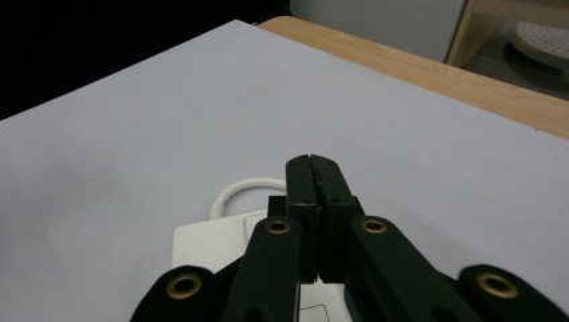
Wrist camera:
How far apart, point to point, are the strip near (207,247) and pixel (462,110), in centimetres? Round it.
25 centimetres
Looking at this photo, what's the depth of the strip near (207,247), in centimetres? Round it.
16 centimetres
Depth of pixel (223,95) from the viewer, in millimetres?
311 millimetres
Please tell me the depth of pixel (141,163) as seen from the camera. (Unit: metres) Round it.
0.25 metres
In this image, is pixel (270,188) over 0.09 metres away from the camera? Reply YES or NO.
YES
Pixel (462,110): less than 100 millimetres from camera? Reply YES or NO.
NO
